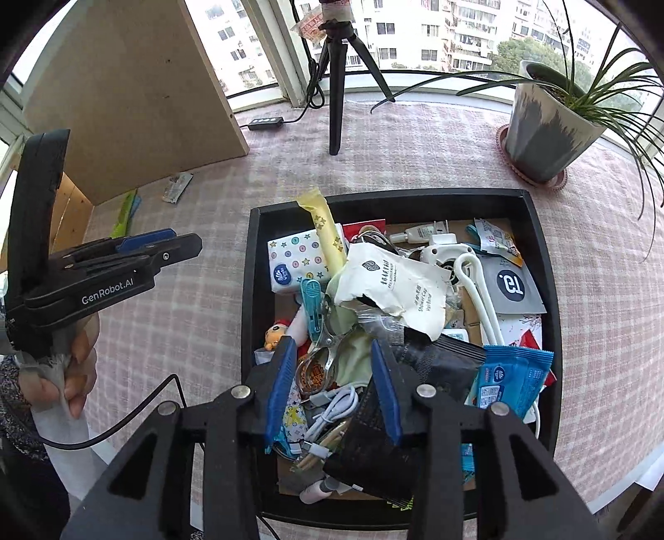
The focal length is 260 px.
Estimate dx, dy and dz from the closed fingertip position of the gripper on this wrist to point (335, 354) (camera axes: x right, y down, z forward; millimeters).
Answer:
(1, 24, 61)

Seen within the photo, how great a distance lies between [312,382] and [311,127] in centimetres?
35.2

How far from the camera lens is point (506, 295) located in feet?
0.649

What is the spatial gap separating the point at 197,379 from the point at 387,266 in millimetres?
266

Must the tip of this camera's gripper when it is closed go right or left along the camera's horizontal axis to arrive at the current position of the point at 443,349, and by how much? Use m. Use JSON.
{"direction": "right", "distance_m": 0.077}

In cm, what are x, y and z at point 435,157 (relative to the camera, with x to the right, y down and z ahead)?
(13.6, -15.8, 29.6)

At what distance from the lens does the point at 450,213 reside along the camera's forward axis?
25.5 cm

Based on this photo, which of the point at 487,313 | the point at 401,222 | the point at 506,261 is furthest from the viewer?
the point at 401,222

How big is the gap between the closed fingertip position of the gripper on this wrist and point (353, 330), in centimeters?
6.2

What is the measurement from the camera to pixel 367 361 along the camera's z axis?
0.621 feet

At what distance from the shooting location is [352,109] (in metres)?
0.346

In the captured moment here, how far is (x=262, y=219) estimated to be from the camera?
263 millimetres

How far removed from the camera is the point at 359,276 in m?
0.179

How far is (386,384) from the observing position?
0.083 meters

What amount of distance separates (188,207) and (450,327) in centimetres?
39.4

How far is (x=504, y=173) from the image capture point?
27.2 centimetres

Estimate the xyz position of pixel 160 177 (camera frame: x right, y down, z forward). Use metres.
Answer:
(-0.318, -0.180, 0.365)

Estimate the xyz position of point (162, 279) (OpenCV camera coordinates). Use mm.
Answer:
(-257, 6, 323)

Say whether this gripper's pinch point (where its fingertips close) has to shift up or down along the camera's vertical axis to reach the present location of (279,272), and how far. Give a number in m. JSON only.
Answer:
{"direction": "up", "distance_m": 0.040}

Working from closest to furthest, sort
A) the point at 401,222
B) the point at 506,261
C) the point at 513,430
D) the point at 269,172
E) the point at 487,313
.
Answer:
the point at 513,430, the point at 487,313, the point at 506,261, the point at 401,222, the point at 269,172

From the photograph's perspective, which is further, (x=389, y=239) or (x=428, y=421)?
(x=389, y=239)

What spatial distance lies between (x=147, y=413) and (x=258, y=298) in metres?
0.283

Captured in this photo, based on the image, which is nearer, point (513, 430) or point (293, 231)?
point (513, 430)

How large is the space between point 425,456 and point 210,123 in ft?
1.328

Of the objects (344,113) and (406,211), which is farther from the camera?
(344,113)

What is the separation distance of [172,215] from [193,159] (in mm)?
98

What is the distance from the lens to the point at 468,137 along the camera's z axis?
0.973 ft
